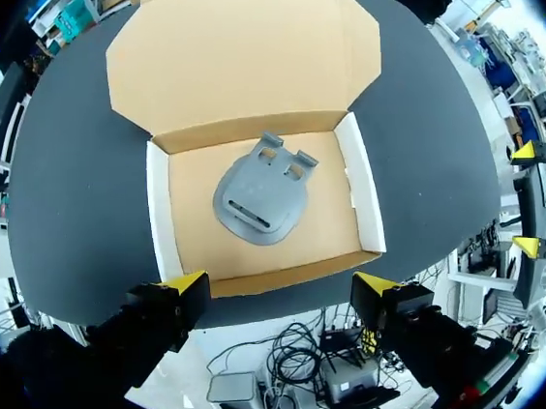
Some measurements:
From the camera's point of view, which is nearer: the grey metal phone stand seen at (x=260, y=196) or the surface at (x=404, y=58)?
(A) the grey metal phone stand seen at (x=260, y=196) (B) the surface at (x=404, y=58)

A

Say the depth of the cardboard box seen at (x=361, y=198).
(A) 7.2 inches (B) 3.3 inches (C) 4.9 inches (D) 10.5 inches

A

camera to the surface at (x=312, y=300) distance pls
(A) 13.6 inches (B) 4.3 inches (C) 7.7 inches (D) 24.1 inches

C

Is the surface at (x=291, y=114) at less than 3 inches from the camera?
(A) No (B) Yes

A

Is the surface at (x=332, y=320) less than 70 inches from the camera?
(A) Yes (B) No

A

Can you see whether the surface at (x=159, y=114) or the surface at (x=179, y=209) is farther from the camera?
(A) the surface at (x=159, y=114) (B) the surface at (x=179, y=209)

B

